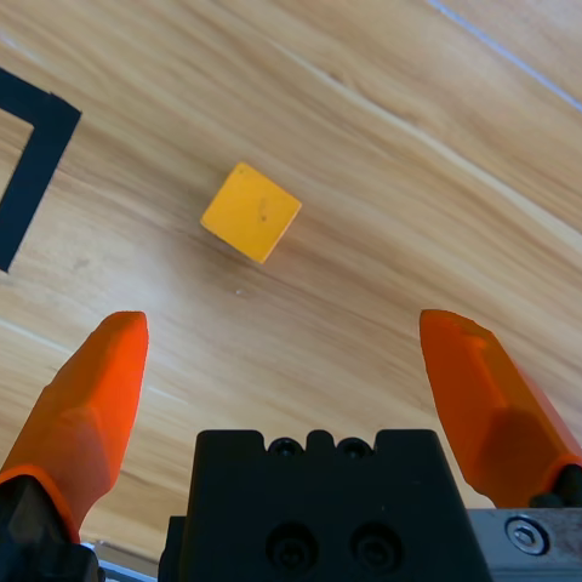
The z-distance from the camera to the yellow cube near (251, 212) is 25.0 cm.
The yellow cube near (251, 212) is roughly 4.1 cm across.
